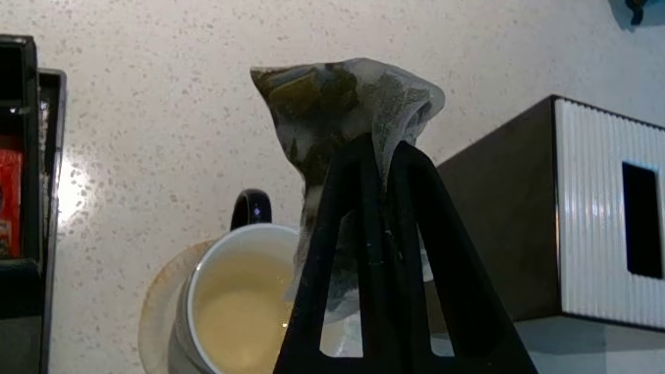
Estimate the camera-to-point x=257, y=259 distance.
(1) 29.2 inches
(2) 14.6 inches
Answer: (2)
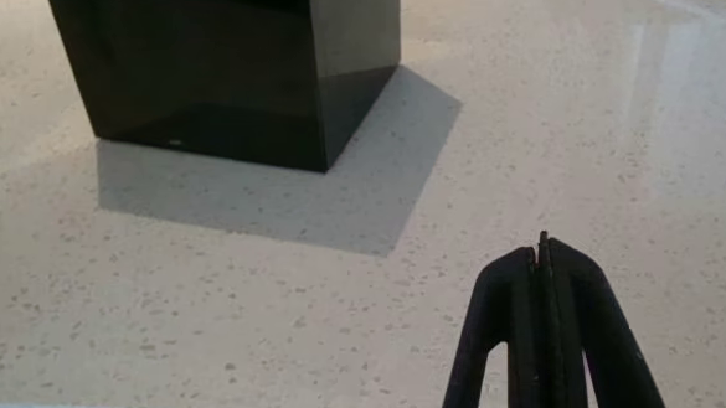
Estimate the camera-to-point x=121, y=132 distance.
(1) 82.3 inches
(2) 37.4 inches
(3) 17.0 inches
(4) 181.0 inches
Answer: (3)
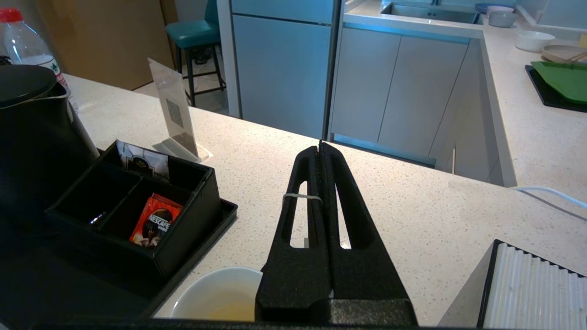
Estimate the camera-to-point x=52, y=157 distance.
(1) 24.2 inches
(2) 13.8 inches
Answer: (2)
